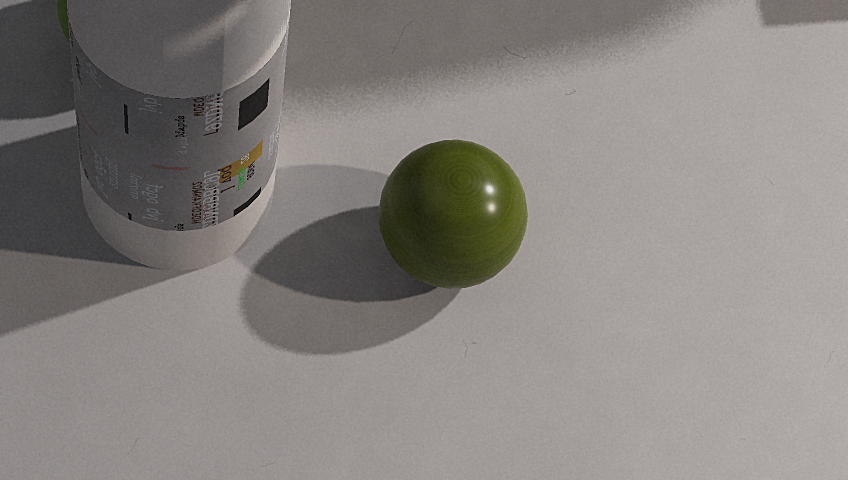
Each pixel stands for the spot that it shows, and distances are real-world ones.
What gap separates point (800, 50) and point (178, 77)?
0.369m

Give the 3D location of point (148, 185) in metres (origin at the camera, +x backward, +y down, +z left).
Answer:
(-0.909, -0.023, 0.115)

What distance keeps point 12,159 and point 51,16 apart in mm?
79

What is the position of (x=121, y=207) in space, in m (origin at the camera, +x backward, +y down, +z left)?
(-0.938, -0.014, 0.131)

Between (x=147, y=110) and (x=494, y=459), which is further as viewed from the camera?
(x=494, y=459)

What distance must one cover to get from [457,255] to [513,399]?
7.5 centimetres

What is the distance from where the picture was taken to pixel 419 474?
94.8cm

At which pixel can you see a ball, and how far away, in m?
(453, 214), 0.936 m

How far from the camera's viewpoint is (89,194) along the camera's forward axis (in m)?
0.962

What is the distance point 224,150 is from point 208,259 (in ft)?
0.325

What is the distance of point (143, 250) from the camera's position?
966 mm

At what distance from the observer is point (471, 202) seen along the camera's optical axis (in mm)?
937

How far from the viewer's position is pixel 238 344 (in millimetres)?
966

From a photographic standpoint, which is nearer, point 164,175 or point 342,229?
point 164,175

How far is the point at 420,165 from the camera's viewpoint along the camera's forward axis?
0.948 metres

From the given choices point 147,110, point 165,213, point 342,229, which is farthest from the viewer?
point 342,229

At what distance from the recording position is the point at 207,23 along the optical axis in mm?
796

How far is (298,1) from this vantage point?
1.050 metres
